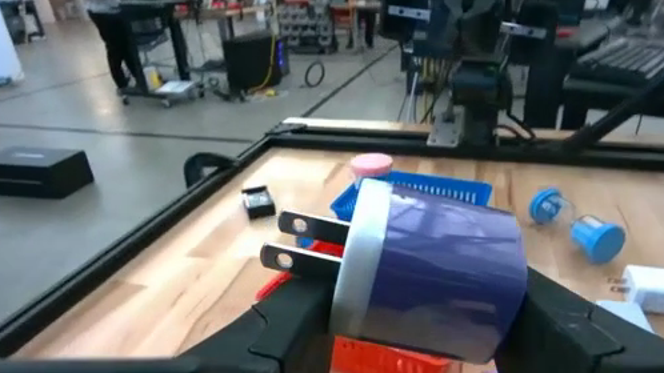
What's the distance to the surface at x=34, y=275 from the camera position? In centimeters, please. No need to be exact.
197
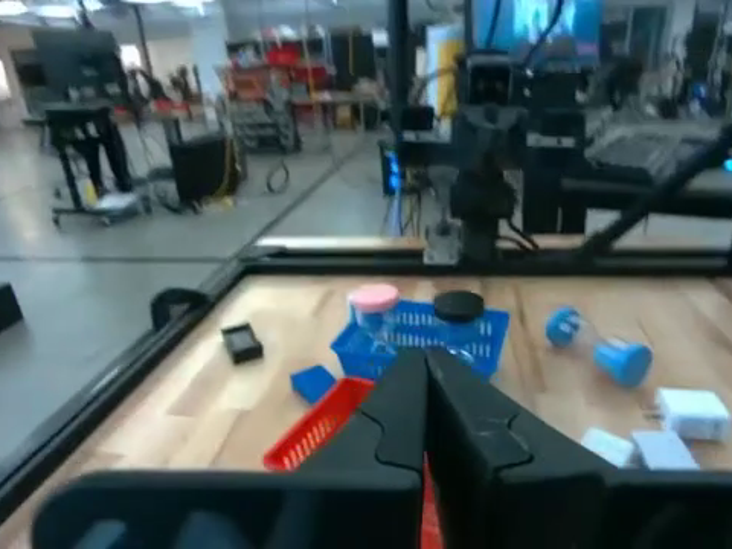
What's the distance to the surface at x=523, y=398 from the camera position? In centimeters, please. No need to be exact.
46
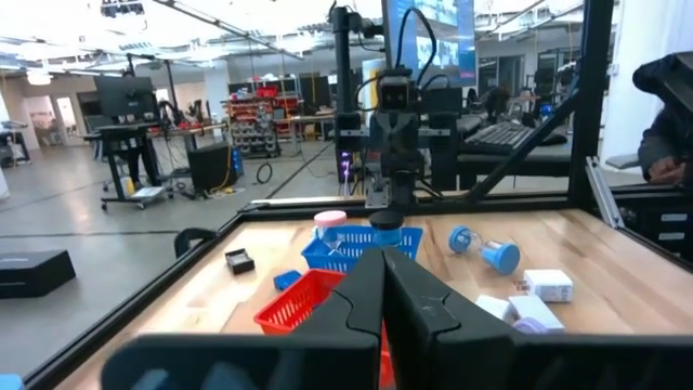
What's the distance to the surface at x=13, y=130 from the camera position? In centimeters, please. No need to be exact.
497
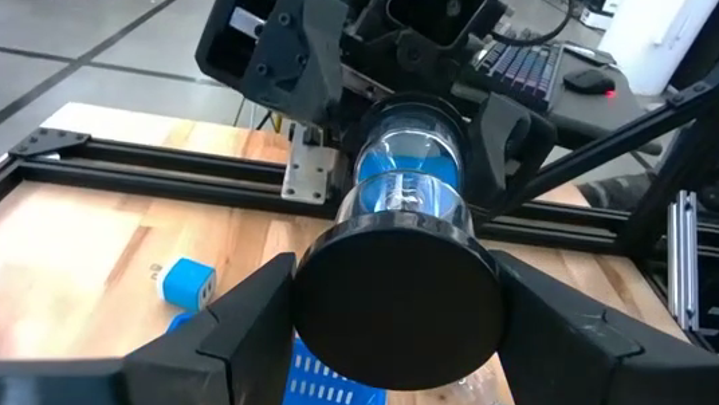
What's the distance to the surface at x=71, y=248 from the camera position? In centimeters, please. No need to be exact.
40
